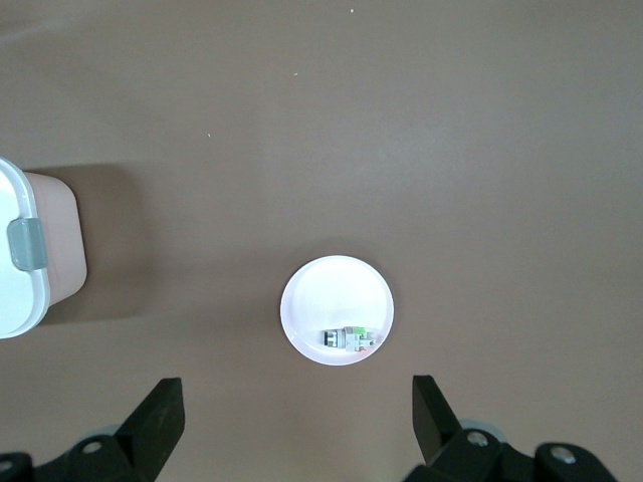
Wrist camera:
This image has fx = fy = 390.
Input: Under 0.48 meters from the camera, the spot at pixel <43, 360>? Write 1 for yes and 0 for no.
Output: 0
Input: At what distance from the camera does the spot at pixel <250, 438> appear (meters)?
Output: 0.678 meters
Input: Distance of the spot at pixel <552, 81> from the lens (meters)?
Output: 0.605 meters
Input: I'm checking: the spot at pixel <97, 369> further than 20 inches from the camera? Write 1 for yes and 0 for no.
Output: 1
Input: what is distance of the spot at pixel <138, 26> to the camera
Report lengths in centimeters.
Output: 59.8 centimeters
